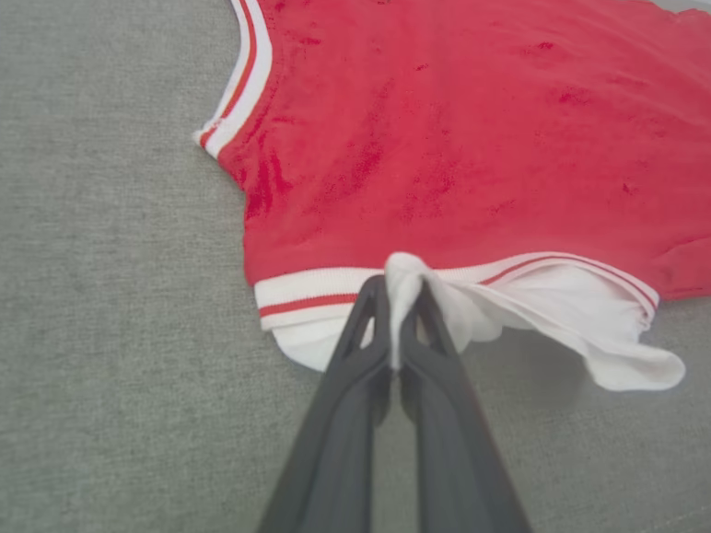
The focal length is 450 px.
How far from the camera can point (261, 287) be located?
17.2 centimetres

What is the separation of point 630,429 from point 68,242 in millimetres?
232

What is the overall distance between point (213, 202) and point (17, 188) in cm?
7.1

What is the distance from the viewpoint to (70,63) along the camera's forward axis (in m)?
0.22

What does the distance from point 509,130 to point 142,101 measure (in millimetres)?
186

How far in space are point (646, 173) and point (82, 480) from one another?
0.30 m

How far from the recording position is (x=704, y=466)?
0.17m

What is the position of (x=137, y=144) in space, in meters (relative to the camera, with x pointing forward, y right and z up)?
(0.202, -0.092, 0.052)

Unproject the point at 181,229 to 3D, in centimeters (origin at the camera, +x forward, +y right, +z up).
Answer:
(18.4, -6.7, 1.5)

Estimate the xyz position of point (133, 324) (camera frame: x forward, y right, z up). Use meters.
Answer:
(0.165, -0.076, -0.020)

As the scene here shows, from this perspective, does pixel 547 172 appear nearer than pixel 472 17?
Yes

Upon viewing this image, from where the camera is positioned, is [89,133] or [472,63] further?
[472,63]

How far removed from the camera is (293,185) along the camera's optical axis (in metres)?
0.20

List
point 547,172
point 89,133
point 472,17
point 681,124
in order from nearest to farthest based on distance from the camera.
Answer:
point 89,133 < point 547,172 < point 681,124 < point 472,17

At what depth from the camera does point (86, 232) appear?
7.01 inches

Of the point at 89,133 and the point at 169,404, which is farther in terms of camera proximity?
the point at 89,133

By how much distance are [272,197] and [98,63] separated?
0.390 feet

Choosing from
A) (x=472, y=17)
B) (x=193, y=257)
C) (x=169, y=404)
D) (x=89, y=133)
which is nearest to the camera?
(x=169, y=404)

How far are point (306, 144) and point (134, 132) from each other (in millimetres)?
74

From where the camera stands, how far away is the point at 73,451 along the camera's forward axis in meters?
0.15

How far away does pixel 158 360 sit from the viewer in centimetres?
16.1

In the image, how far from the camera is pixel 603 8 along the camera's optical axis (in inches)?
13.72

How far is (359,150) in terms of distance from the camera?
0.21 metres
